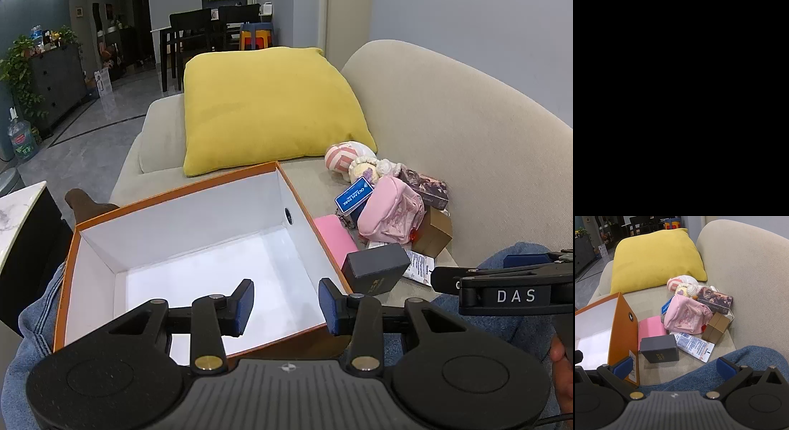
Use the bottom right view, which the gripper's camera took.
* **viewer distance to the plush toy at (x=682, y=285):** 39.6 centimeters
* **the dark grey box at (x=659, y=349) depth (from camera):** 26.9 centimeters
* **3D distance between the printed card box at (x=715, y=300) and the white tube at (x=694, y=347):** 13.6 centimeters
